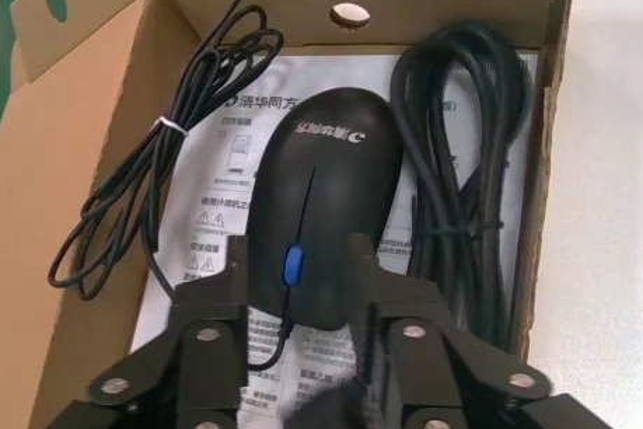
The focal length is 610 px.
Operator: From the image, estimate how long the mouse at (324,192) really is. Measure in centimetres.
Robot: around 10.8 cm
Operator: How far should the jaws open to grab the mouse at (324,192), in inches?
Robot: around 2.4 in
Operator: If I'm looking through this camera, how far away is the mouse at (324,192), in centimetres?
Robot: around 25.7 cm
